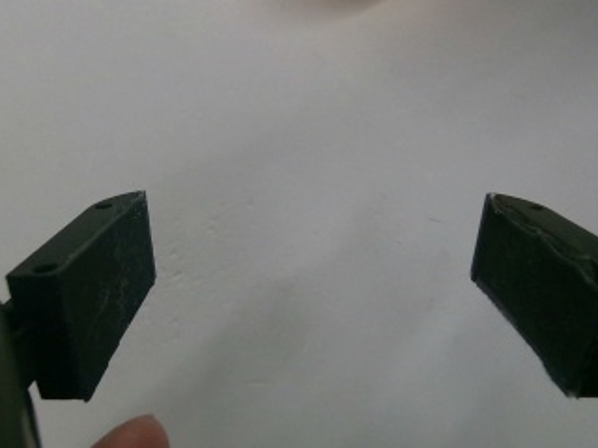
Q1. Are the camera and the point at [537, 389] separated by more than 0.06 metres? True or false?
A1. True

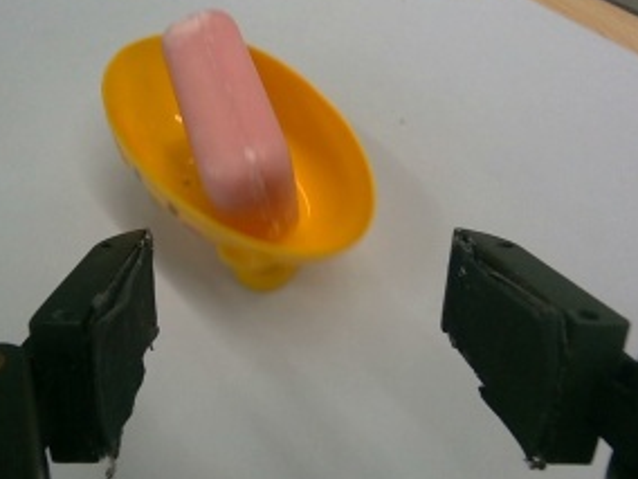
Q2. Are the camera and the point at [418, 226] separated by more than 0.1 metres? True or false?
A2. True

